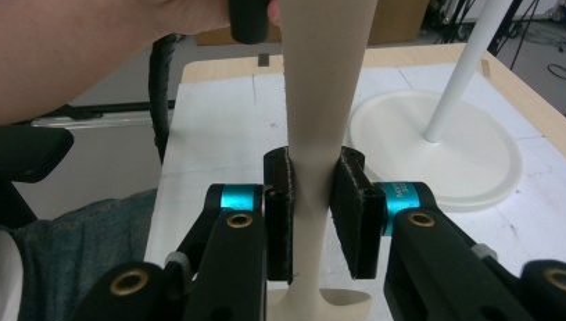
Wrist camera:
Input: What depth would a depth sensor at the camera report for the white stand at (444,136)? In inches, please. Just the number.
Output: 15.5
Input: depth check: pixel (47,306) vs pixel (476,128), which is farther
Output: pixel (476,128)
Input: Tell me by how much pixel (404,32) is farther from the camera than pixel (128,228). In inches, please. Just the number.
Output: 61.8
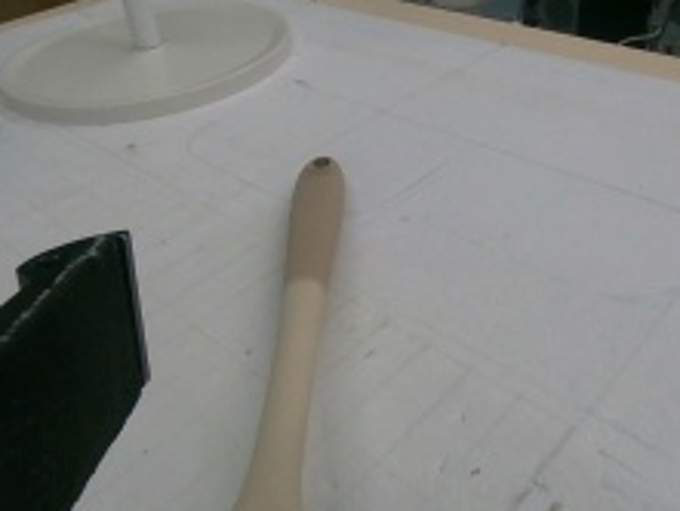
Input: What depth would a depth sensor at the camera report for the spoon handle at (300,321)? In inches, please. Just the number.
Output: 9.7
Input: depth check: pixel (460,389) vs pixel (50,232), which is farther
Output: pixel (50,232)
